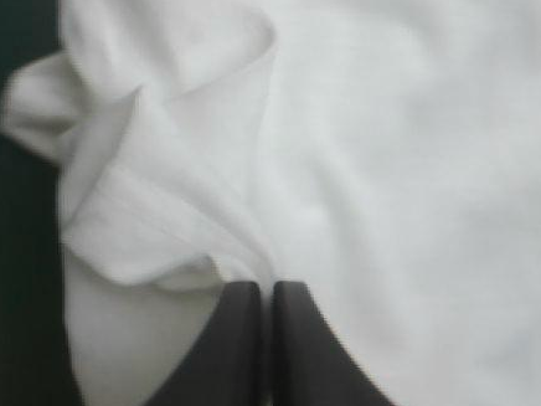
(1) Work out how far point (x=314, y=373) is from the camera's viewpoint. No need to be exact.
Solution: 9 cm
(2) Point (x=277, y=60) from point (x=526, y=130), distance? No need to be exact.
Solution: 9 cm
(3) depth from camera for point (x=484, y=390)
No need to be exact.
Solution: 19 cm
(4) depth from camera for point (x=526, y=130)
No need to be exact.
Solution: 21 cm
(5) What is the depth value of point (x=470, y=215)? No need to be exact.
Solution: 20 cm
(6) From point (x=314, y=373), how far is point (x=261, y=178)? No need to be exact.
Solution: 9 cm
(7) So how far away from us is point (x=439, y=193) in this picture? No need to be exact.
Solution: 19 cm
